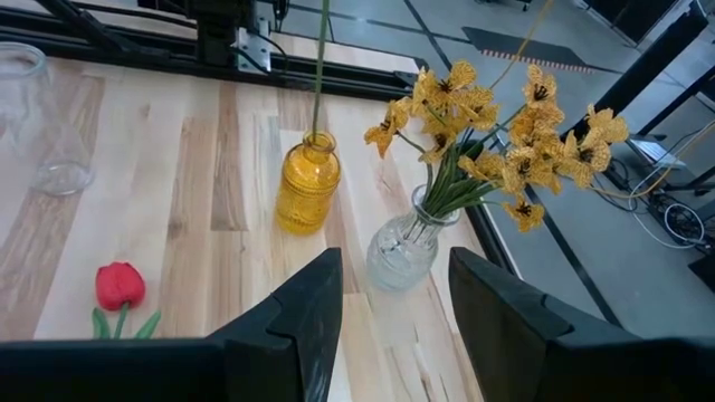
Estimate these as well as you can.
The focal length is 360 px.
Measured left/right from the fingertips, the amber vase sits 6.5 cm left.
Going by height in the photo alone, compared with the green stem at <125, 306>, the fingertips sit higher.
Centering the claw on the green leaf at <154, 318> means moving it 20.4 cm left and 16.2 cm down.
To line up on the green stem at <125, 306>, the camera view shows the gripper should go down.
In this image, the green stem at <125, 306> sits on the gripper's left.
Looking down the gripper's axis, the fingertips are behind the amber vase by 27.3 cm.
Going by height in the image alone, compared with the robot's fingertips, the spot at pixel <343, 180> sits higher.
